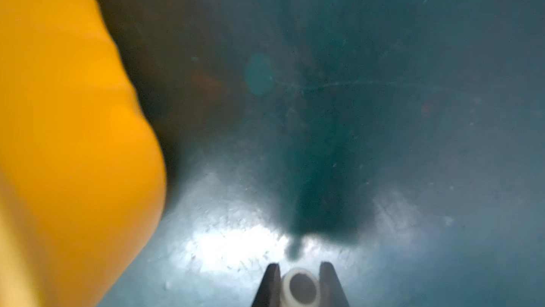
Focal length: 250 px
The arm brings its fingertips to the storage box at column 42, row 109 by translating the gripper 5.7 cm to the left, 6.7 cm up and 0.9 cm back.
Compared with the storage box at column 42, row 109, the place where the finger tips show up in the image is lower.
